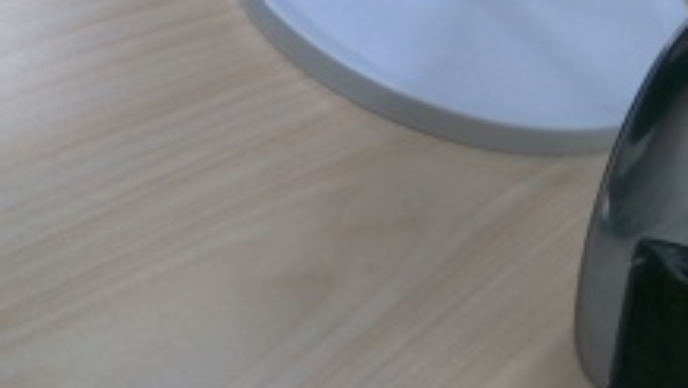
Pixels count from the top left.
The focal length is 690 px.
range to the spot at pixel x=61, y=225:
18.8 centimetres
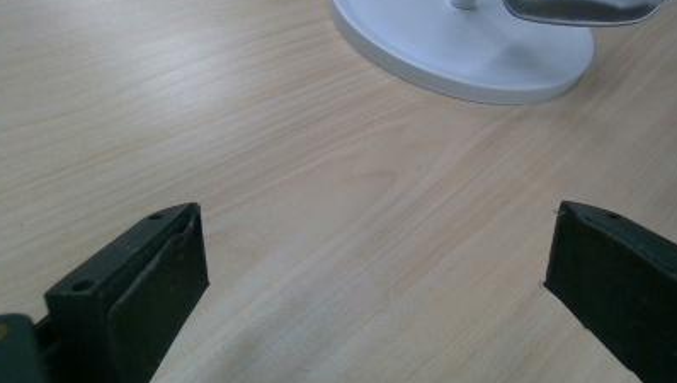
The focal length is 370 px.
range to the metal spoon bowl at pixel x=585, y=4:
19.2 centimetres
